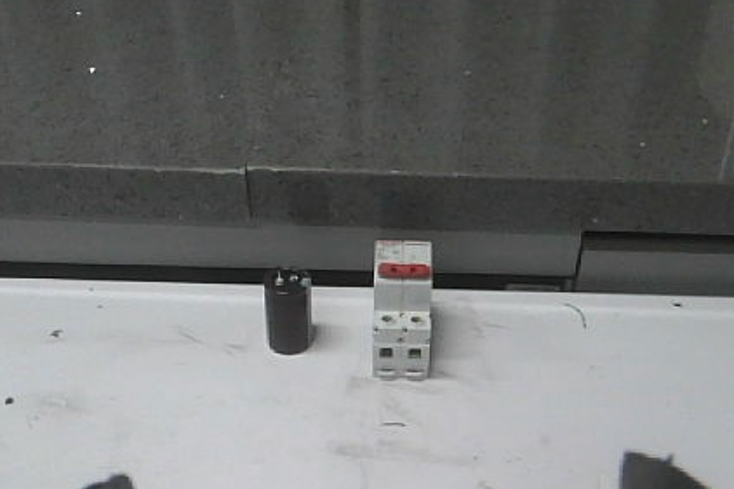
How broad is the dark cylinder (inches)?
1.1 inches.
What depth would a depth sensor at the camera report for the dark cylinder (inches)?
21.0 inches.
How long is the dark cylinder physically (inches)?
2.2 inches.
